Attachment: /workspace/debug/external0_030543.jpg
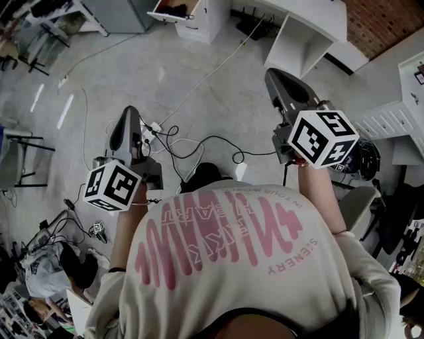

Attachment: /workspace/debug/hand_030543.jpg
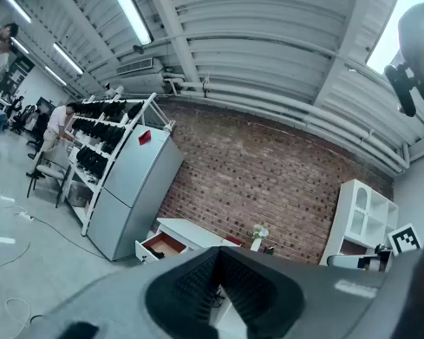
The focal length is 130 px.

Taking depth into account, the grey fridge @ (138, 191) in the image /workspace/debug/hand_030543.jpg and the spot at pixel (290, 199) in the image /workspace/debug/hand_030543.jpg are 170 cm apart.
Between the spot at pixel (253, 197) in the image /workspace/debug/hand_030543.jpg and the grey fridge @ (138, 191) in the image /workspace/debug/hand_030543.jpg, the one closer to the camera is the grey fridge @ (138, 191) in the image /workspace/debug/hand_030543.jpg.
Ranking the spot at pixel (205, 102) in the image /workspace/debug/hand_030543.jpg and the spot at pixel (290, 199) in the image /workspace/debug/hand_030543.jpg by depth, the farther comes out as the spot at pixel (205, 102) in the image /workspace/debug/hand_030543.jpg.
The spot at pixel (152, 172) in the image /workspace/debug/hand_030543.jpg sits 128 cm from the camera.
